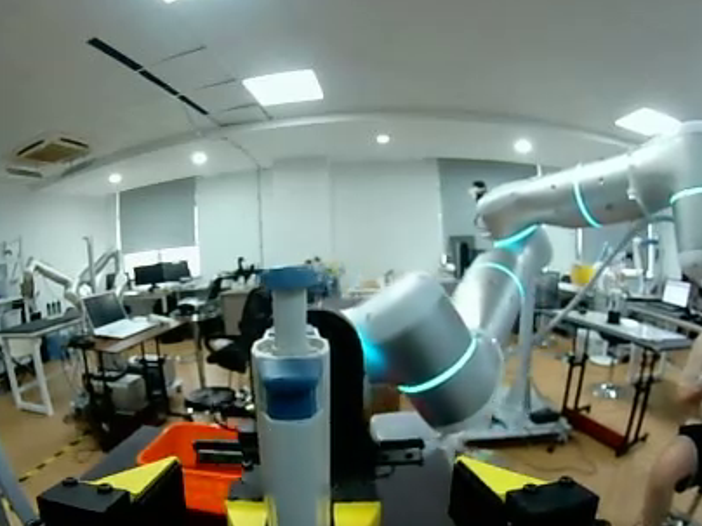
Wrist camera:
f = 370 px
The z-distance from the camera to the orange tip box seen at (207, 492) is 430 mm.
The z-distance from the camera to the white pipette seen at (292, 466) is 107 mm.
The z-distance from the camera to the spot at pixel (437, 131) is 4007 mm.
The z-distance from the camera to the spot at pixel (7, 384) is 2586 mm.
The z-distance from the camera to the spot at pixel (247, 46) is 2177 mm.
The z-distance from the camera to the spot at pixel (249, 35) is 2043 mm.
